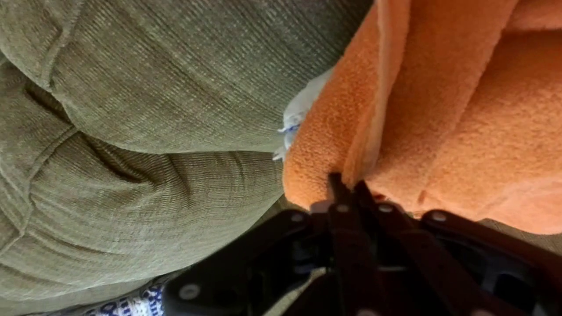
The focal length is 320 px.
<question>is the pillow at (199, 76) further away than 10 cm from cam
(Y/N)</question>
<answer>Y.</answer>
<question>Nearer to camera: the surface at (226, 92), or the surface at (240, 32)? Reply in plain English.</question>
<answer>Weighing the surface at (226, 92) against the surface at (240, 32) for camera distance, the nearer is the surface at (240, 32).</answer>
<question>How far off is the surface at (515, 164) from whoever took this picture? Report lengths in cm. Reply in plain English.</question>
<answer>The depth of the surface at (515, 164) is 16.6 cm.</answer>
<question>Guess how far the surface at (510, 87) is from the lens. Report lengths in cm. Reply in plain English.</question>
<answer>The z-distance from the camera to the surface at (510, 87) is 14.4 cm.</answer>
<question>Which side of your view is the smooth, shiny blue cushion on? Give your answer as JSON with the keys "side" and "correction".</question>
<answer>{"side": "left", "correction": "The cushioned surface is green and ribbed, not smooth, shiny and blue."}</answer>
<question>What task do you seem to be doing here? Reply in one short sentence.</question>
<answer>I seem to be handling a cloth on or beside some cushions.</answer>
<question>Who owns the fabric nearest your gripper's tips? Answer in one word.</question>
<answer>Unknown</answer>
